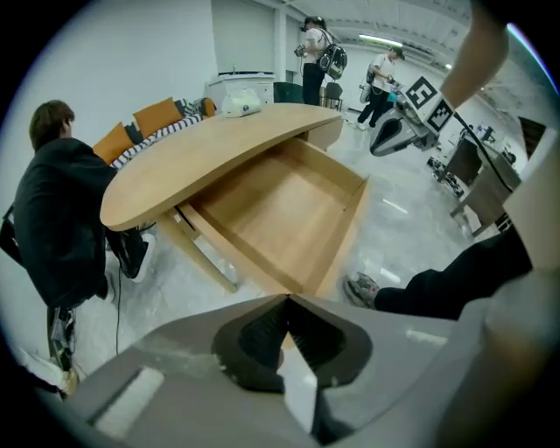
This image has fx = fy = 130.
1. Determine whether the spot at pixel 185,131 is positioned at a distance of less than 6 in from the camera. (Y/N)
N
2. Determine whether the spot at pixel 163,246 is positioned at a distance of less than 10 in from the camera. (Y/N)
N
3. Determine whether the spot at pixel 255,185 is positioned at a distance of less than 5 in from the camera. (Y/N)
N
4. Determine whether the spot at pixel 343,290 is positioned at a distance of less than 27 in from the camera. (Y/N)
Y
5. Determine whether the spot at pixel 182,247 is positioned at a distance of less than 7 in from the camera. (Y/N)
N
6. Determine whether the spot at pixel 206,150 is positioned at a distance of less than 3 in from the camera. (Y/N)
N
